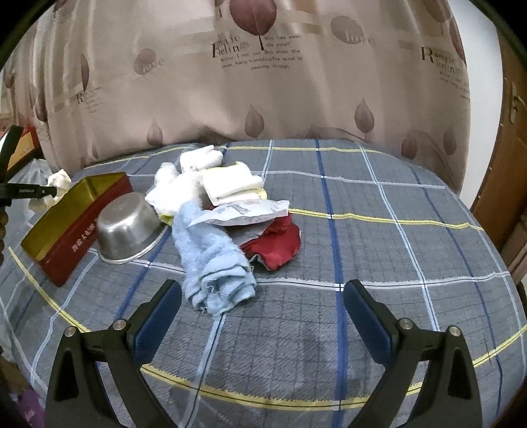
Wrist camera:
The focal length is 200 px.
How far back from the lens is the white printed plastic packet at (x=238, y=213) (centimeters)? 16.2 cm
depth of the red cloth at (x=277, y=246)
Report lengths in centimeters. 19.1 cm
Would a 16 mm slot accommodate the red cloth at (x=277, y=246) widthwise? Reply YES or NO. NO
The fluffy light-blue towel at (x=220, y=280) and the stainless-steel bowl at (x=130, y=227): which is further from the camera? the stainless-steel bowl
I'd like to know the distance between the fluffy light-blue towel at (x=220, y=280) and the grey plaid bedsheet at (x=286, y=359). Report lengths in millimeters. 81 mm
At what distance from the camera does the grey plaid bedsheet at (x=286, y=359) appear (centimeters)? 12.9 cm
